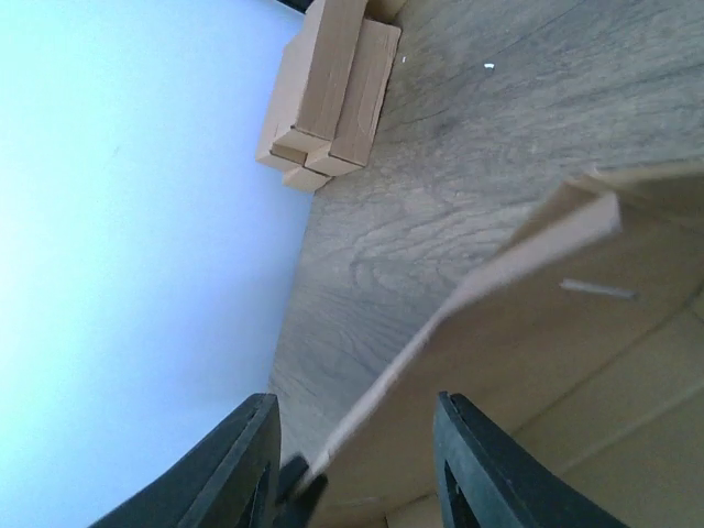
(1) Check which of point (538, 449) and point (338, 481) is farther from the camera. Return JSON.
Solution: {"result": "point (538, 449)"}
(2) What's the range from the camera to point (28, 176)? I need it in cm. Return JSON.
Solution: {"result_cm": 59.5}
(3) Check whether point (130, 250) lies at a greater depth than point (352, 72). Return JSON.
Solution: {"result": true}
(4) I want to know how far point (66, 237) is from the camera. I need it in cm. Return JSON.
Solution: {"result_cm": 61.6}
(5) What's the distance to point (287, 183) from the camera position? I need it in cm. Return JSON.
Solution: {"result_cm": 68.0}
